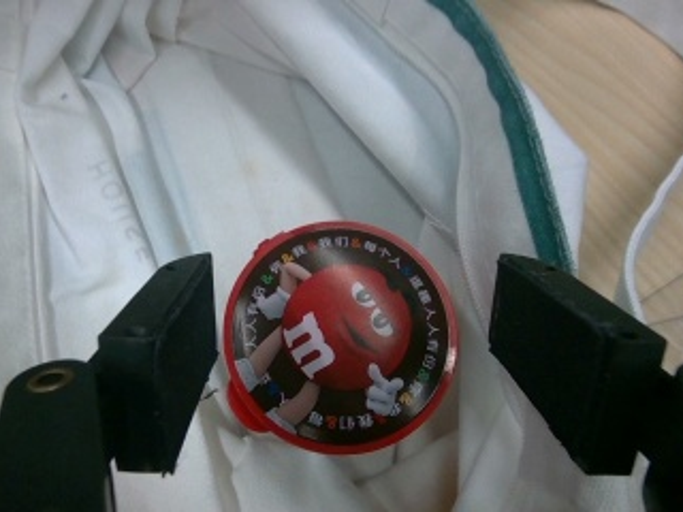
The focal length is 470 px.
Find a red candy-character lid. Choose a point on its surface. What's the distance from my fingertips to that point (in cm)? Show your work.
Where the fingertips would meet: pixel (349, 282), depth ≈ 11.2 cm
Red candy-character lid: pixel (340, 338), depth ≈ 12.3 cm
Ahead = object depth - fingertip depth = 12.3 - 11.2 = 1.1 cm
Right of the fingertips ≈ -0.1 cm
Down from the fingertips ≈ 1.5 cm
Straight-line distance = sqrt(ahead^2 + right^2 + down^2) = sqrt(1.1^2 + (-0.1)^2 + 1.5^2) = 1.9 cm
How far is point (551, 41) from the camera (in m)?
0.249
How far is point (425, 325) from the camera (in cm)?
12.7
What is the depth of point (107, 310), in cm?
18.9
